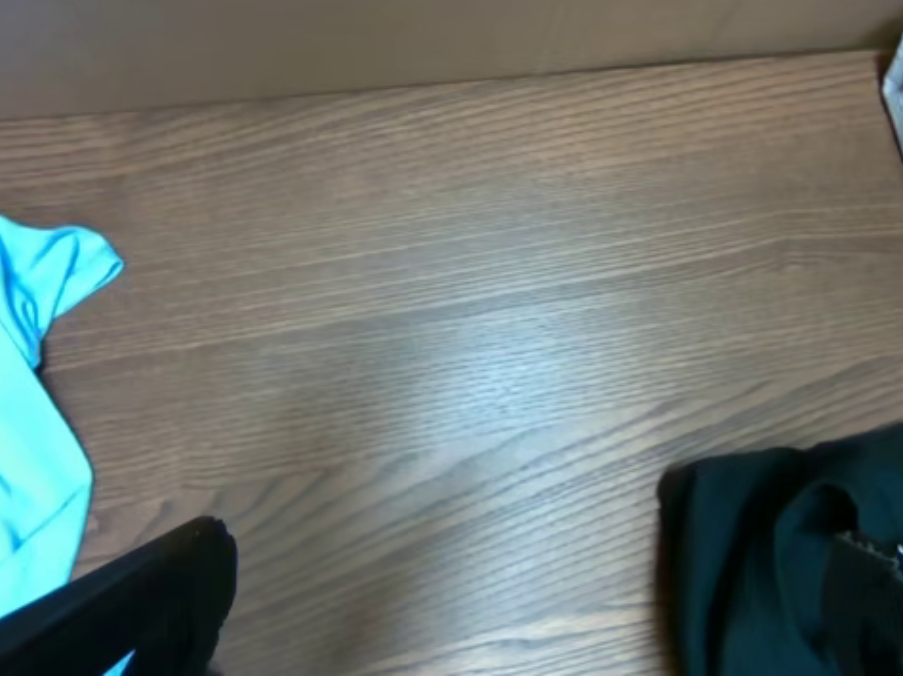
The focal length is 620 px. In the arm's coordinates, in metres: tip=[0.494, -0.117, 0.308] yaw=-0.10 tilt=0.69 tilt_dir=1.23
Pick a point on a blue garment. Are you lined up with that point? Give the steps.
Blue garment: at (10, 275)
Spot straight below the gripper: (434, 487)
Gap right in the picture ≈ -0.253 m
Gap up in the picture ≈ 0.121 m
Picture right, in the arm's axes = (cos(yaw), sin(yaw)) = (cos(-0.10), sin(-0.10)) = (0.995, -0.100)
Picture up, in the arm's axes = (-sin(yaw), cos(yaw)) = (0.100, 0.995)
Move = gap right × picture right + gap up × picture up = -0.253 × (0.995, -0.100) + 0.121 × (0.100, 0.995) = (-0.240, 0.146) m
Goal = tip + move = (0.494, -0.117) + (-0.240, 0.146) = (0.254, 0.029) m
Distance to move = √((-0.240)² + 0.146²) = 0.281 m
Lined up (within 0.02 m)? 0.281 ≥ 0.02, so no
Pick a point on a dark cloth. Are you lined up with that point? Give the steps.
Dark cloth: at (755, 505)
Spot straight below the gripper: (434, 487)
Gap right in the picture ≈ 0.208 m
Gap up in the picture ≈ -0.011 m
Picture right, in the arm's axes = (cos(yaw), sin(yaw)) = (cos(-0.10), sin(-0.10)) = (0.995, -0.100)
Picture up, in the arm's axes = (-sin(yaw), cos(yaw)) = (0.100, 0.995)
Move = gap right × picture right + gap up × picture up = 0.208 × (0.995, -0.100) + (-0.011) × (0.100, 0.995) = (0.206, -0.032) m
Goal = tip + move = (0.494, -0.117) + (0.206, -0.032) = (0.700, -0.149) m
Distance to move = √(0.206² + (-0.032)²) = 0.208 m
Lined up (within 0.02 m)? 0.208 ≥ 0.02, so no
